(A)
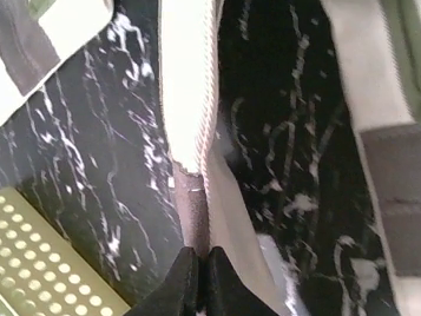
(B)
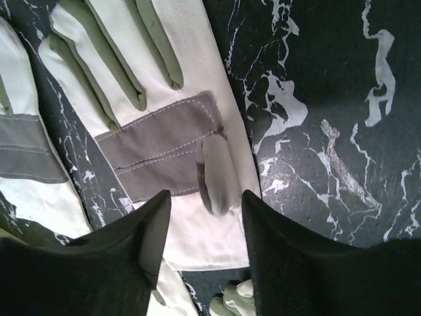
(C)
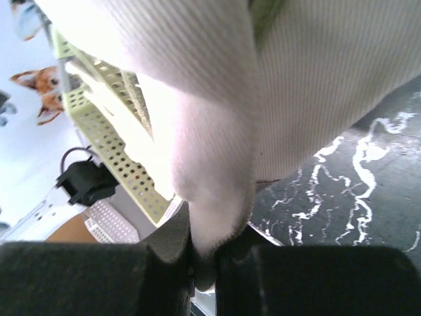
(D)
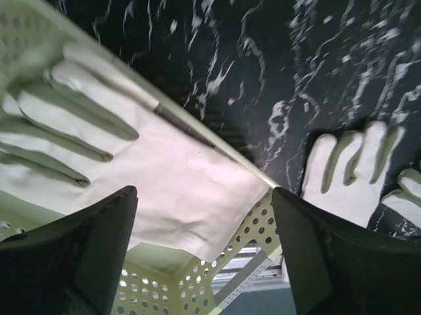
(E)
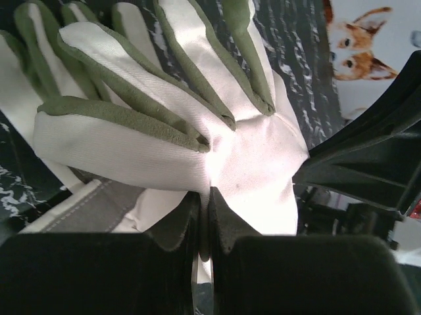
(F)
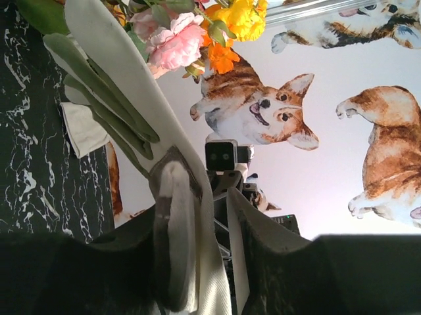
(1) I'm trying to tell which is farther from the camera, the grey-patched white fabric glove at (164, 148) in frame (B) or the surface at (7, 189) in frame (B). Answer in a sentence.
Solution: Of the grey-patched white fabric glove at (164, 148) in frame (B) and the surface at (7, 189) in frame (B), the camera is farther from the surface at (7, 189) in frame (B).
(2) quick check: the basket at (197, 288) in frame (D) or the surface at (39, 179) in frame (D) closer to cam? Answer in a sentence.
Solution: Between the basket at (197, 288) in frame (D) and the surface at (39, 179) in frame (D), the one that comes first in depth is the surface at (39, 179) in frame (D).
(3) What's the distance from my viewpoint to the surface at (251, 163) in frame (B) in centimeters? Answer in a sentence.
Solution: Along the camera's viewing axis, the surface at (251, 163) in frame (B) is 19.2 cm out.
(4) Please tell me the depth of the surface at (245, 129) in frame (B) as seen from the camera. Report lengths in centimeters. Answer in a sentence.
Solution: The camera's distance to the surface at (245, 129) in frame (B) comes out to 18.2 cm.
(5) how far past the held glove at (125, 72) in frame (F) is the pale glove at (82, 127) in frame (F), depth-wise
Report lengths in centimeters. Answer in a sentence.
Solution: The front-to-back separation from the held glove at (125, 72) in frame (F) back to the pale glove at (82, 127) in frame (F) is 52.7 cm.
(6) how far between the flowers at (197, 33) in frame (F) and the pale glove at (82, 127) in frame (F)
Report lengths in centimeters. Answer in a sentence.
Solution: As the crow flies, the flowers at (197, 33) in frame (F) to the pale glove at (82, 127) in frame (F) is 44.7 cm.
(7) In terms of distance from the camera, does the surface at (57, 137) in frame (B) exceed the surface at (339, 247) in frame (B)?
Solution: Yep
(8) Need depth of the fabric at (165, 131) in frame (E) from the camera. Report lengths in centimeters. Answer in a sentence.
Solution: The fabric at (165, 131) in frame (E) sits 11.9 cm from the camera.
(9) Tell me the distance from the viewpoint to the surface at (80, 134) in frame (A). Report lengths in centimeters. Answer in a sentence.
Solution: The distance between the lens and the surface at (80, 134) in frame (A) is 36.2 cm.
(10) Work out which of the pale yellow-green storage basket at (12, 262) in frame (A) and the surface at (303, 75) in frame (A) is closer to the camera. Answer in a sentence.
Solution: Between the surface at (303, 75) in frame (A) and the pale yellow-green storage basket at (12, 262) in frame (A), the nearer to the camera turns out to be the surface at (303, 75) in frame (A).
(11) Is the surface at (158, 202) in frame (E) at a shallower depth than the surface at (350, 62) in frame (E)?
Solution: Yep
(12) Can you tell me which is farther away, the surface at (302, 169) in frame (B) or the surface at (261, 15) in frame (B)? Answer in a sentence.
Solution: From the camera's viewpoint, the farther of the surface at (302, 169) in frame (B) and the surface at (261, 15) in frame (B) is the surface at (302, 169) in frame (B).
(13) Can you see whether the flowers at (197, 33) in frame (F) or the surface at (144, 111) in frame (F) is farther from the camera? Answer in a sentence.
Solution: Between the flowers at (197, 33) in frame (F) and the surface at (144, 111) in frame (F), the one lying at greater depth is the flowers at (197, 33) in frame (F).
